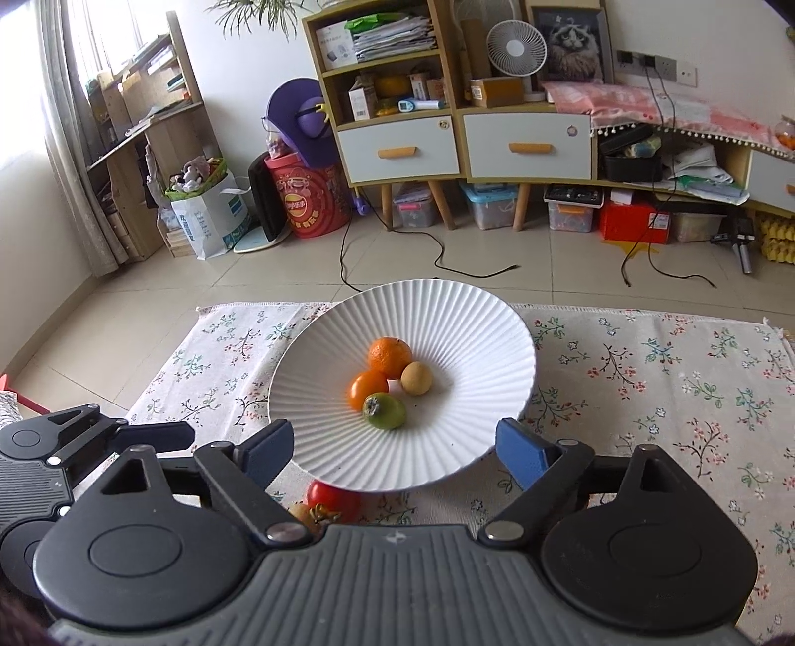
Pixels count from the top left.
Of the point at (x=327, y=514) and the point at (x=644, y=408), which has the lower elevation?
The point at (x=644, y=408).
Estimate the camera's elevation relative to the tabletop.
About 248 millimeters.
